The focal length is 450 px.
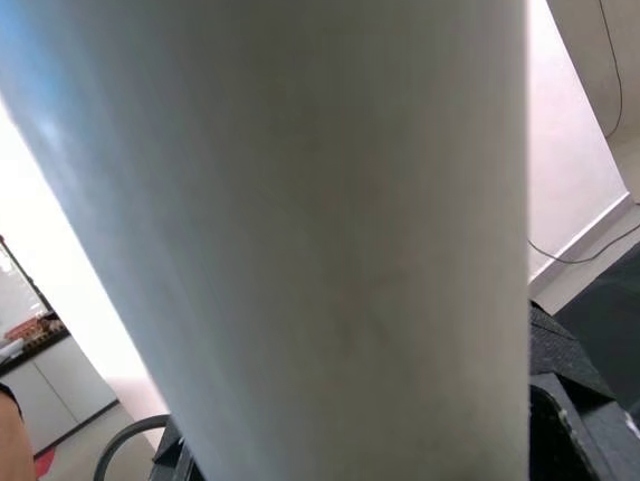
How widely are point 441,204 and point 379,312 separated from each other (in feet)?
0.044

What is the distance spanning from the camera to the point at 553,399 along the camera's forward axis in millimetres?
63

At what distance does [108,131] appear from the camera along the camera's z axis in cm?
4.3

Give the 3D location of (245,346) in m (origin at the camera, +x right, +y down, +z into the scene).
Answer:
(-0.008, 0.012, 0.052)

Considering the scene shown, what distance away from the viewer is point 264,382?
0.176ft

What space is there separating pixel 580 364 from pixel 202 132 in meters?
0.062

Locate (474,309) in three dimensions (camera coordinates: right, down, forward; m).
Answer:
(0.018, 0.008, 0.054)

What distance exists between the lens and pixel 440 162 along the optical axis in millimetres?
46

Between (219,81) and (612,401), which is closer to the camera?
(219,81)

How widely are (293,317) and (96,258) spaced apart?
1.07 inches

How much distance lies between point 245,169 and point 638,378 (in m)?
0.448

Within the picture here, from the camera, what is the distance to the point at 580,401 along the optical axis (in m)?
0.065

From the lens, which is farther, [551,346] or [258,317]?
[551,346]

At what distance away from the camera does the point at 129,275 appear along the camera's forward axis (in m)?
0.054

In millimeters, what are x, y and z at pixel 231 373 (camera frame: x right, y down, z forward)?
(-10, 16, 54)

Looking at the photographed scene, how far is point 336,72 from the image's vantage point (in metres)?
0.040

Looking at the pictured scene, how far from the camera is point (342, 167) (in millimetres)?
43

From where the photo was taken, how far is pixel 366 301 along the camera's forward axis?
4.9 cm

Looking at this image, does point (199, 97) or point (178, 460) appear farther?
point (178, 460)

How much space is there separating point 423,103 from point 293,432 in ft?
0.137
